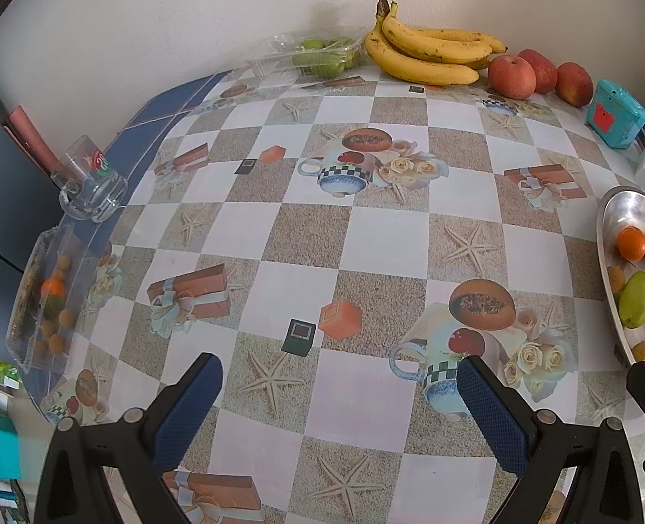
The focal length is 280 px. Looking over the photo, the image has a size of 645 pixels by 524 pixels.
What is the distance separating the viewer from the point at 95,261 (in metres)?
0.288

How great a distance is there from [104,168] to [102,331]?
0.774 feet

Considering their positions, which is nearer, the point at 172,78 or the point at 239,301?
the point at 239,301

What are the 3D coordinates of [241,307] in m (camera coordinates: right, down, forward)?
(-0.064, 0.035, 0.215)

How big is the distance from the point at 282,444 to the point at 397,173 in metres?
0.244

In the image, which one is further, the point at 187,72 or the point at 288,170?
the point at 187,72

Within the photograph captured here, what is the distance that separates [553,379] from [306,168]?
28.8 centimetres

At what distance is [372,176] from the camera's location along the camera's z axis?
0.253 meters

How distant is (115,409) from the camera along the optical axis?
0.625ft

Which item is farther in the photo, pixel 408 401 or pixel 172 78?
pixel 172 78

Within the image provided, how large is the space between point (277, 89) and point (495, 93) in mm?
326

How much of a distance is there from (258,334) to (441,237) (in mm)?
161

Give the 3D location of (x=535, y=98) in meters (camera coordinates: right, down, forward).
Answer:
(0.318, -0.256, 0.284)

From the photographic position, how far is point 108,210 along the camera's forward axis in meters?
0.323

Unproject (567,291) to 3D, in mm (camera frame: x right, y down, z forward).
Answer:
(198, 22, 164)

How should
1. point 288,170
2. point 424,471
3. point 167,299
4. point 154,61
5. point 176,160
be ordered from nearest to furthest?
point 424,471
point 167,299
point 288,170
point 176,160
point 154,61

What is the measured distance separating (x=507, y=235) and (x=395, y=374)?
14.7 centimetres

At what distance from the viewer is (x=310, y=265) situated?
0.221m

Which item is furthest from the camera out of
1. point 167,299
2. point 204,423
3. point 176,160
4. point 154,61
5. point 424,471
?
point 154,61

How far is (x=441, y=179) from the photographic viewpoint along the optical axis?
9.37 inches

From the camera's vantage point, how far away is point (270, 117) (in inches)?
13.07

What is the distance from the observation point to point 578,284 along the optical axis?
164mm

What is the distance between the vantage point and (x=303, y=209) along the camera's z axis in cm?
25.0
